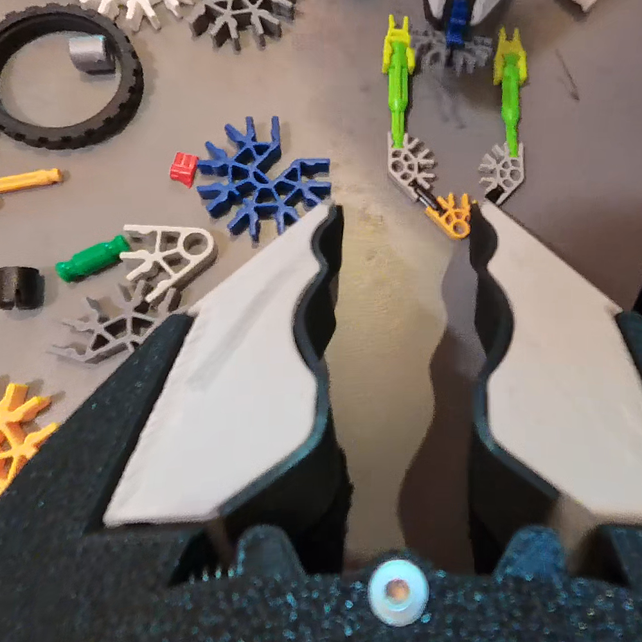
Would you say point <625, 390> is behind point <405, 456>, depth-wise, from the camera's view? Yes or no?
no

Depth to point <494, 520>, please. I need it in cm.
about 7.7 cm

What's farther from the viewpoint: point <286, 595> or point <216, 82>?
point <216, 82>

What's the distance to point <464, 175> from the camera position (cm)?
about 15.6 cm

